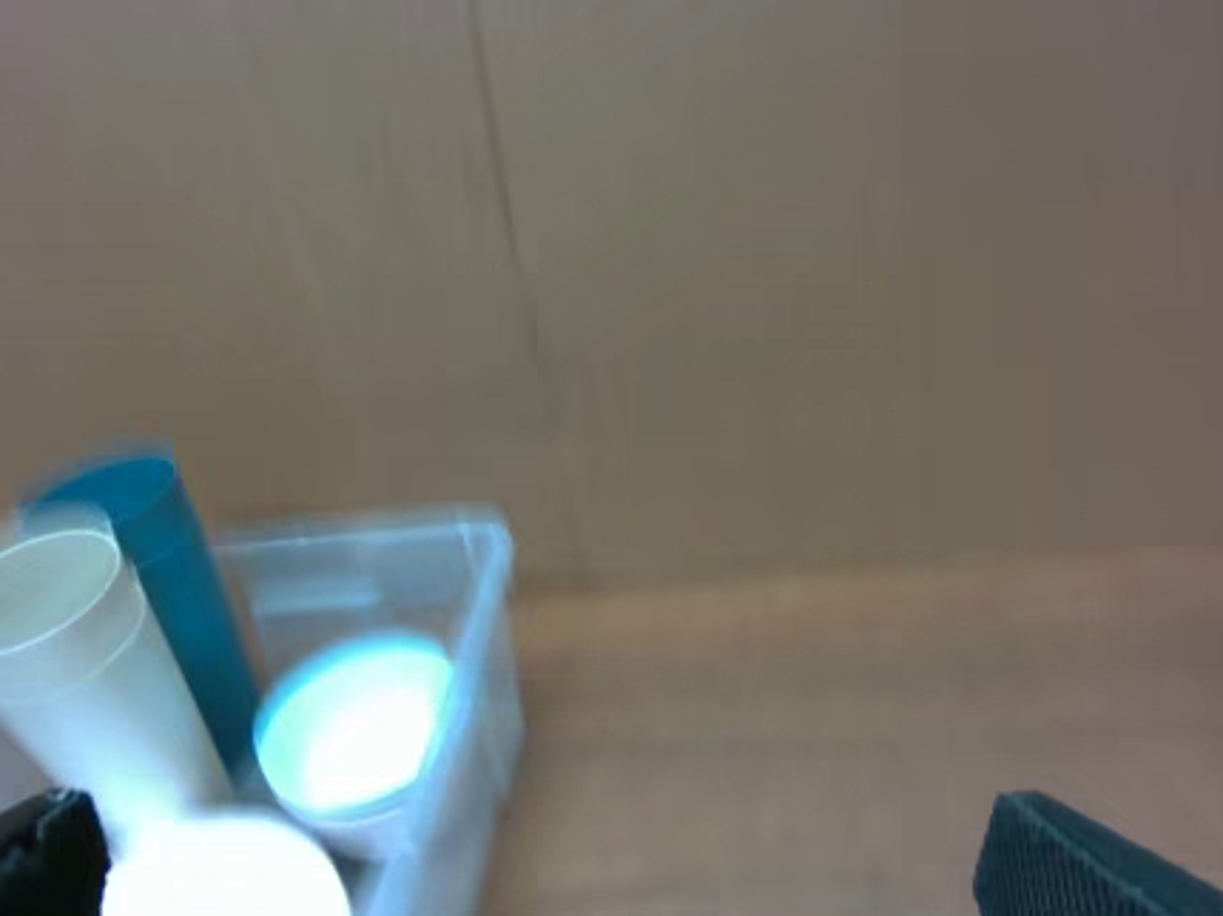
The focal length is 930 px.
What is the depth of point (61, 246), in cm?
60.5
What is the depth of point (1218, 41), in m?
0.464
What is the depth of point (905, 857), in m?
0.451
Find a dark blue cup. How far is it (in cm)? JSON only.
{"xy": [129, 482], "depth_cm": 55.8}
